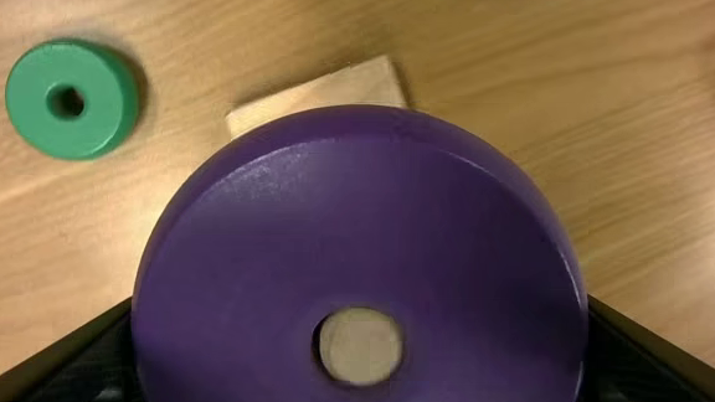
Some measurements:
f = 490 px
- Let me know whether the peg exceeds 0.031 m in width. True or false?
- False.
